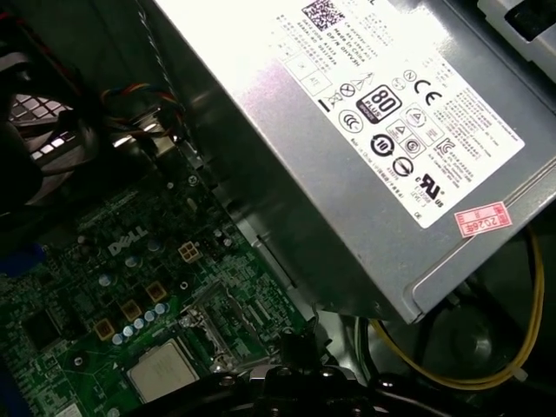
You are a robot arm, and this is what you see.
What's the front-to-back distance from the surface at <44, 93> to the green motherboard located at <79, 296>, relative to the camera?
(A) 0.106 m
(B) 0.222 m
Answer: (A)
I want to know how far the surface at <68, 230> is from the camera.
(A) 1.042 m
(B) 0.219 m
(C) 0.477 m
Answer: (B)
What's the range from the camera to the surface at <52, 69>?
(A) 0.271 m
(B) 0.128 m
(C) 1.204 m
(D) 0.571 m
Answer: (B)
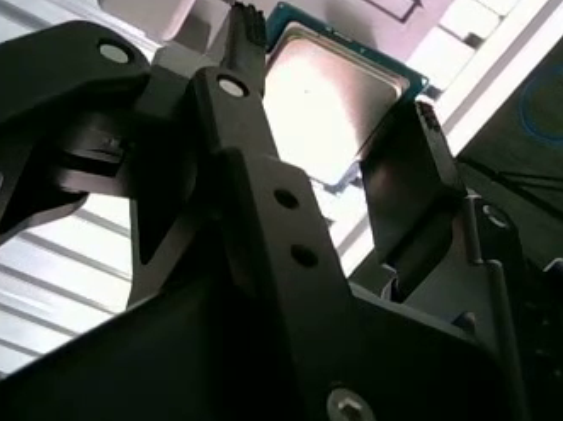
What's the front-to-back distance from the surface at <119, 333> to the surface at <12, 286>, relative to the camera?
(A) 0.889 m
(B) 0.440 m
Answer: (B)
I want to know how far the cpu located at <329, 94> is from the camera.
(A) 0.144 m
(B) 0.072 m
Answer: (A)
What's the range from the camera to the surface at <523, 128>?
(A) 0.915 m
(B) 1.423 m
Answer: (B)
